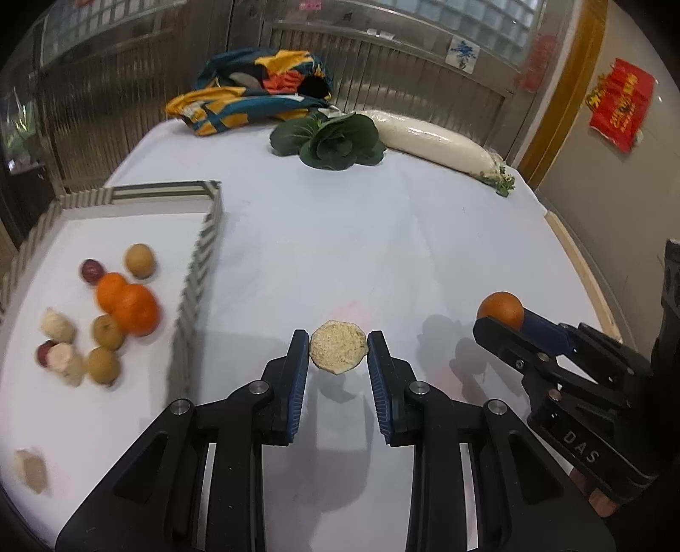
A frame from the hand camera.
At what distance from the camera does point x=434, y=212 appear (cm)?
30.8
Can you tell if point x=368, y=292 is more than 10 centimeters away from the camera?
Yes.
If I drew a straight line from point x=419, y=415 to point x=304, y=119, how long would it be (cm)?
38.5
Which of point x=304, y=119 and point x=370, y=475 is at the front, depth-wise?
point x=370, y=475
How far is point x=419, y=415 from me, looking through this camera (cm)?
7.1
